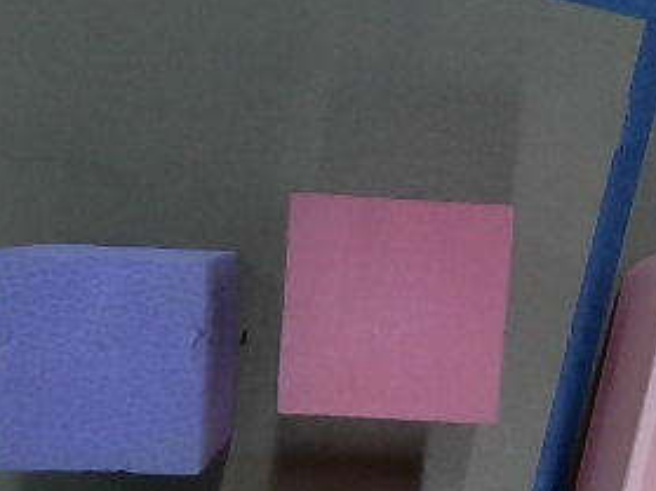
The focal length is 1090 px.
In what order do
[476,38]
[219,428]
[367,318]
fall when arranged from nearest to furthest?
[367,318] < [219,428] < [476,38]

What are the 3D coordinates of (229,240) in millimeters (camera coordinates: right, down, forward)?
(-31, -1, 352)

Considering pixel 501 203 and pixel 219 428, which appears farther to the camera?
pixel 501 203

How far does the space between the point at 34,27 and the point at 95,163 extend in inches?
1.78

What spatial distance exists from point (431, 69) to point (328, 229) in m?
0.083

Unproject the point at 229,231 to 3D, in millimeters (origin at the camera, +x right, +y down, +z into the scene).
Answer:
(-31, -4, 352)

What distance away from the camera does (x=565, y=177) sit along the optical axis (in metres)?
0.345

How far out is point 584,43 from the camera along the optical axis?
344 millimetres

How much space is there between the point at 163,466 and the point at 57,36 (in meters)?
0.142

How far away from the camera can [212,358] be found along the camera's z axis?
30.5 centimetres

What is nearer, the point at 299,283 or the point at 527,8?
the point at 299,283

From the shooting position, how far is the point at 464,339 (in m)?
0.289

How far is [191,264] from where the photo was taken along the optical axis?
0.294m

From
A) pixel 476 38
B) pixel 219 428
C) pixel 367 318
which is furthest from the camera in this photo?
pixel 476 38

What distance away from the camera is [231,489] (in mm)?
353

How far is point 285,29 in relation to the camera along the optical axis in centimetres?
35.0

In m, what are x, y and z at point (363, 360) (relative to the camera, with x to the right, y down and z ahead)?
(0.009, 0.031, 0.291)

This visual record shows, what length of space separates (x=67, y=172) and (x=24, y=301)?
2.72 inches

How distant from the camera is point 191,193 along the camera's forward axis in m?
0.352

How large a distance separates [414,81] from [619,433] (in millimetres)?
133

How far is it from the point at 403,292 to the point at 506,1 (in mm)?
112

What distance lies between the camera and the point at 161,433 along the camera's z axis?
0.294 meters

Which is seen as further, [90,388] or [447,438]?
[447,438]
